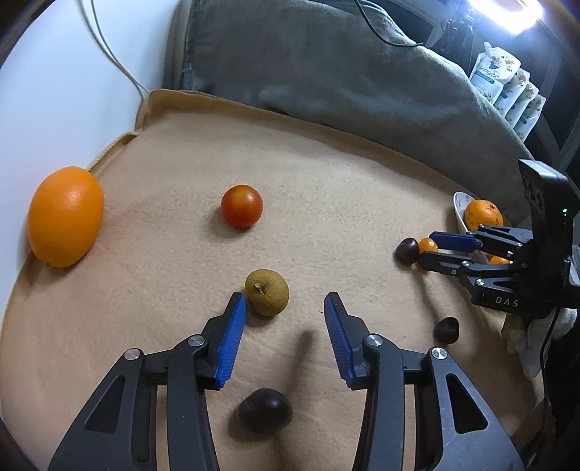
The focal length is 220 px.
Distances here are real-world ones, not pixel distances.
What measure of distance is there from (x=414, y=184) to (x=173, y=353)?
33.6 centimetres

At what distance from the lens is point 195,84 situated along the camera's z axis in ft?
0.727

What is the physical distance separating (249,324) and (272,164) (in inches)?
6.22

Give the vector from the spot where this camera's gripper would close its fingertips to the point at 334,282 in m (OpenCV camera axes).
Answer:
(0.035, -0.005, 0.025)

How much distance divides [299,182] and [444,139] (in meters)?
0.246

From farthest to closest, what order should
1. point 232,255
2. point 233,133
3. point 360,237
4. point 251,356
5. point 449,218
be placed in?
point 449,218, point 233,133, point 360,237, point 232,255, point 251,356

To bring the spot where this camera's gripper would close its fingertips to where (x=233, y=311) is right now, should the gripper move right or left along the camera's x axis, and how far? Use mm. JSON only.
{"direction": "left", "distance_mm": 24}

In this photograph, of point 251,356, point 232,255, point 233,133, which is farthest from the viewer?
point 233,133

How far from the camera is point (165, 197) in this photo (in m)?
0.162

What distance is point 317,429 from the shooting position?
3.60 inches

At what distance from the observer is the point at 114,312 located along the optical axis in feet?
0.334

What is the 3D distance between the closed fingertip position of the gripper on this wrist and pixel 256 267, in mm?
31

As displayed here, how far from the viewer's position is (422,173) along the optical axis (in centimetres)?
29.3

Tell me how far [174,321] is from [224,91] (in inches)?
11.08

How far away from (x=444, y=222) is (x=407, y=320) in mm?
179

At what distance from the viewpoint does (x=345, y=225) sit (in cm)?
19.3

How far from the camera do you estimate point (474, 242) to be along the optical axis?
0.166 metres

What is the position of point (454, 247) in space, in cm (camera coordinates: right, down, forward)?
(17.8, 0.7, 18.6)

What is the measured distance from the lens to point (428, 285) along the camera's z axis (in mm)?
177

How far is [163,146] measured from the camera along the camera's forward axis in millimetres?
197

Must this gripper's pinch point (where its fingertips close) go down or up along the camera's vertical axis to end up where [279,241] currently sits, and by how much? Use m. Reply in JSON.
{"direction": "up", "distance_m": 0.034}

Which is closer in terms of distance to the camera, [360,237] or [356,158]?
[360,237]

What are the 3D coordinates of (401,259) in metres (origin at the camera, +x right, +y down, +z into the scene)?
(0.106, 0.017, 0.184)

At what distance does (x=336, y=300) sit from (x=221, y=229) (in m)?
0.097

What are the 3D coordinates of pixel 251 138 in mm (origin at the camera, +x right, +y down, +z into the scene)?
(-39, -116, 234)

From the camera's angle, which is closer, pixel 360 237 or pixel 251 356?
pixel 251 356

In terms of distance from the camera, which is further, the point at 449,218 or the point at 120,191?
the point at 449,218
